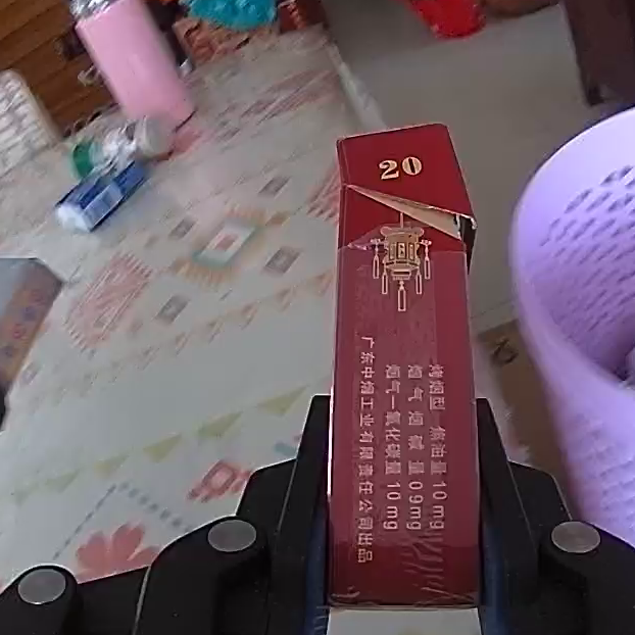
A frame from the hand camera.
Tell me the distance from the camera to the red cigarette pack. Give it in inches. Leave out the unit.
4
